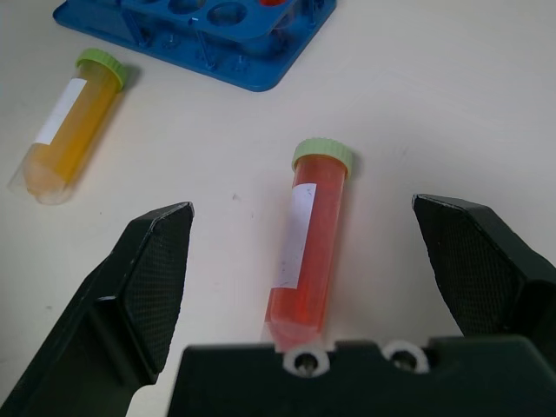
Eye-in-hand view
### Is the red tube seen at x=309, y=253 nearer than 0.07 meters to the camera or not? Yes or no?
no

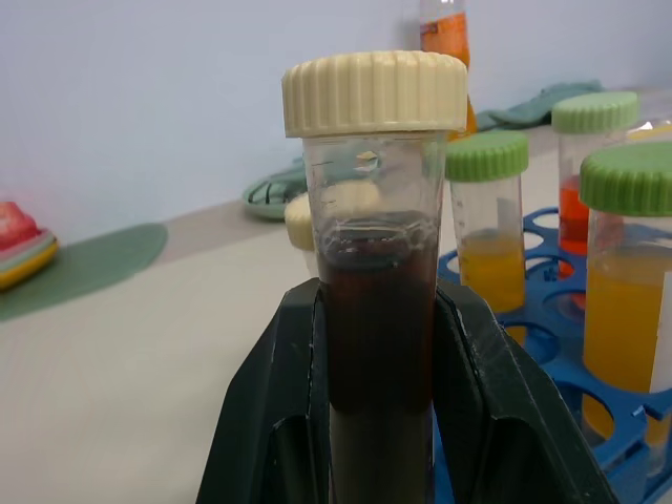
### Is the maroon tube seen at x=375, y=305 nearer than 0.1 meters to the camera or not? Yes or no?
yes

